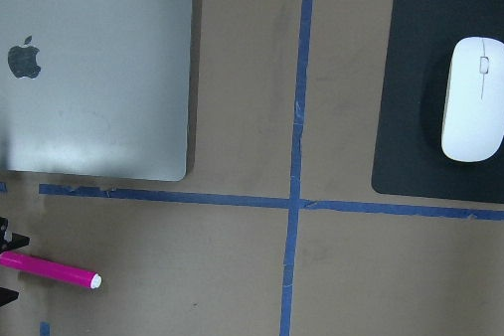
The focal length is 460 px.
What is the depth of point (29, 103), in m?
0.433
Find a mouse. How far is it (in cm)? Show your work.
Pixel: (481, 69)
Edges: (469, 162), (487, 38)
Size in pixels = √((487 − 469)² + (162 − 38)²) = 125 px
Actual size ≈ 11.2 cm
Depth = focal length × actual size / size in pixels = 460 × 11.2 / 125 = 41.2 cm
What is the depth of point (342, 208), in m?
0.458
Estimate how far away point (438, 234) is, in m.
0.463
